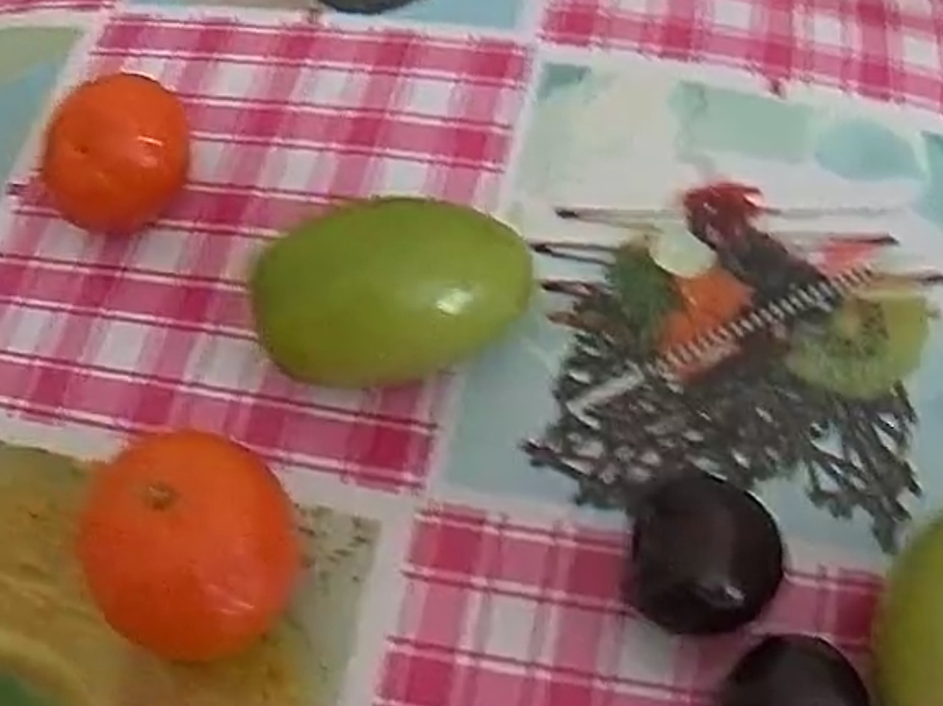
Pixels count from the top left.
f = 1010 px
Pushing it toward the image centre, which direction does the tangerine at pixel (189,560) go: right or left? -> right
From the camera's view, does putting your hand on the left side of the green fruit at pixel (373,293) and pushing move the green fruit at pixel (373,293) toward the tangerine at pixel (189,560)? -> no
